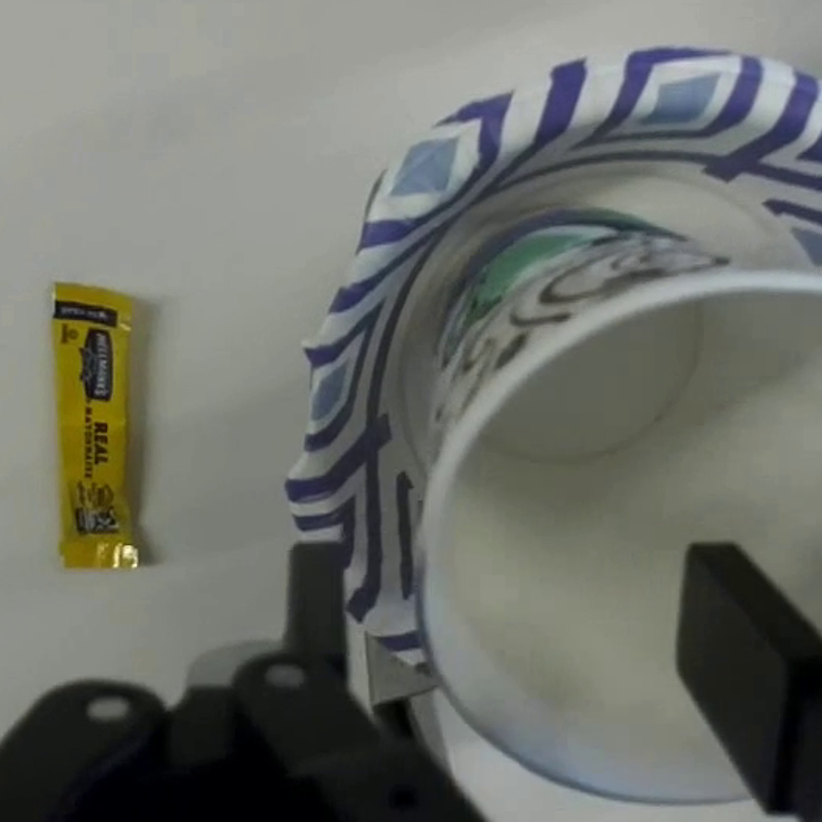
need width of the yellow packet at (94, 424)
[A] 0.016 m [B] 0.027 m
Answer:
B
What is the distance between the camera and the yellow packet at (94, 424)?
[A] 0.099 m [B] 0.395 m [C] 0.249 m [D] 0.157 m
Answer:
B
